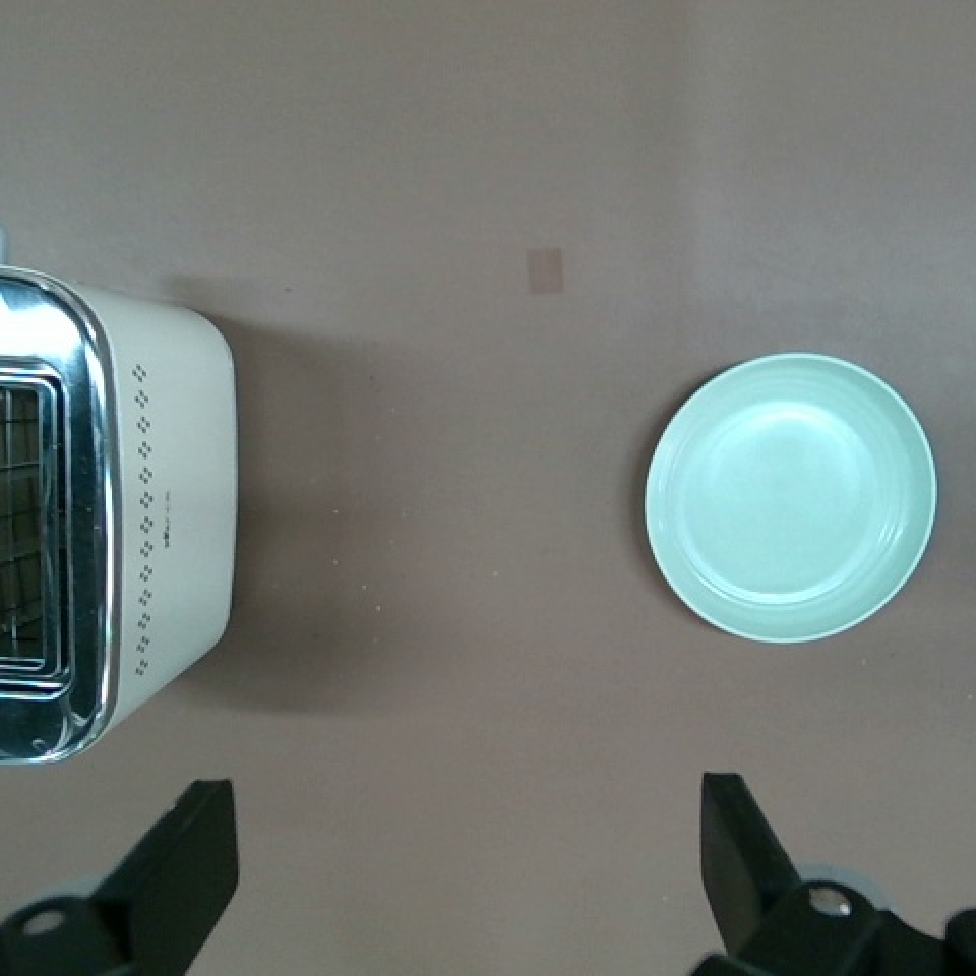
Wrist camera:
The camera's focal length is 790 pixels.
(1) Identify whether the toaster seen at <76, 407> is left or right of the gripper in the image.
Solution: Left.
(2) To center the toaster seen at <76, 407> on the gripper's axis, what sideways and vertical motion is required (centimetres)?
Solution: Left: 20.1 cm, up: 8.6 cm.
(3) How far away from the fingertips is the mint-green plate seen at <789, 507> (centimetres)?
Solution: 43.8 cm.
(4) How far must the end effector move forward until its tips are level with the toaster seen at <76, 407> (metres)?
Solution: 0.213 m.
